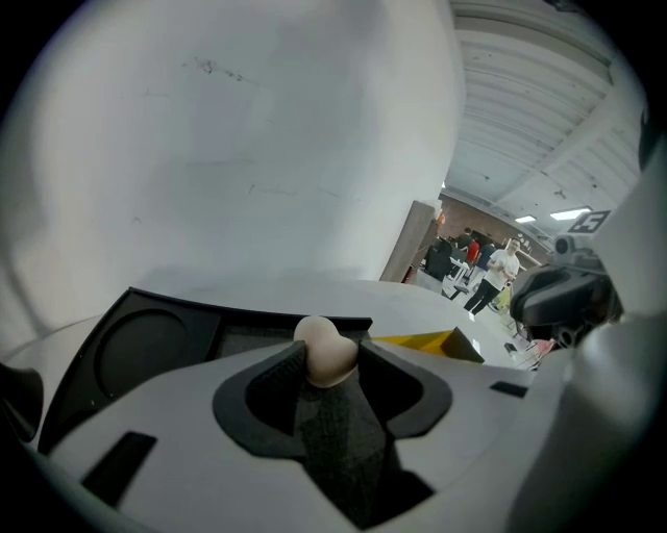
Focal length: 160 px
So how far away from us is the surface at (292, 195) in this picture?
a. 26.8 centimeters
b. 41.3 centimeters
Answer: a.
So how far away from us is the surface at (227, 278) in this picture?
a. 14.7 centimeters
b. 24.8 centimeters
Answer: b.
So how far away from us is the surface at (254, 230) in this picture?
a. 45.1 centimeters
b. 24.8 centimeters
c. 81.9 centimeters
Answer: b.
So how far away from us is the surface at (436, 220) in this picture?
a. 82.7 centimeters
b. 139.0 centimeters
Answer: a.
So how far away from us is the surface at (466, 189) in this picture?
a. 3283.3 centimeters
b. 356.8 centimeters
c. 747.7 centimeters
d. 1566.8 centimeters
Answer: b.
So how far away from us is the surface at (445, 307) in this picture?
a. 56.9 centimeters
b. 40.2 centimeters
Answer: b.
